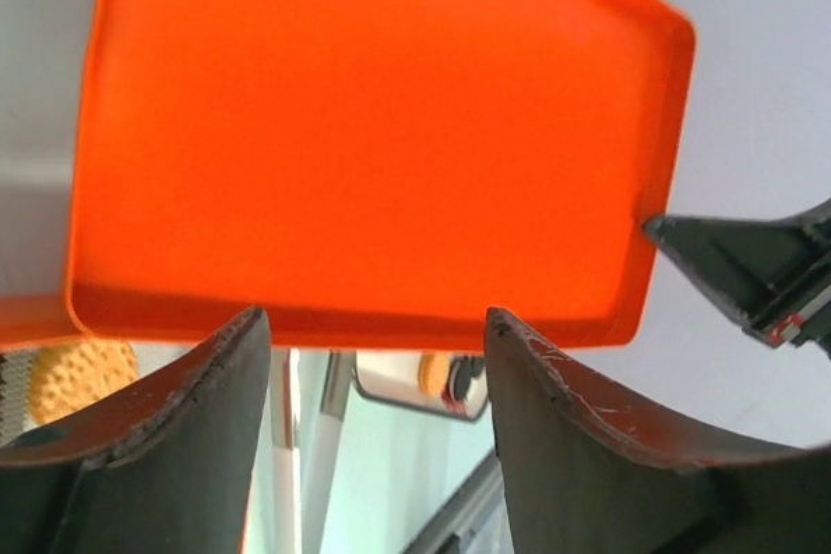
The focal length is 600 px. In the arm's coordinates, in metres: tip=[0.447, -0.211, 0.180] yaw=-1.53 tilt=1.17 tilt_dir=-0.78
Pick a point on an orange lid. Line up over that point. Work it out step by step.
Orange lid: at (384, 87)
Going straight down, the gripper lands at: (78, 263)
Offset right in the picture ~ 0.105 m
Offset up in the picture ~ 0.063 m
Picture right, in the arm's axes = (cos(yaw), sin(yaw)) = (cos(-1.53), sin(-1.53)) = (0.041, -0.999)
Picture up, in the arm's axes = (-sin(yaw), cos(yaw)) = (0.999, 0.041)
Move = offset right * picture right + offset up * picture up = 0.105 * (0.041, -0.999) + 0.063 * (0.999, 0.041) = (0.067, -0.102) m
Goal = tip + move = (0.447, -0.211) + (0.067, -0.102) = (0.514, -0.313) m
Distance to move = sqrt(0.067**2 + (-0.102)**2) = 0.122 m
Lined up to begin with (within 0.02 m)? 0.122 >= 0.02, so no
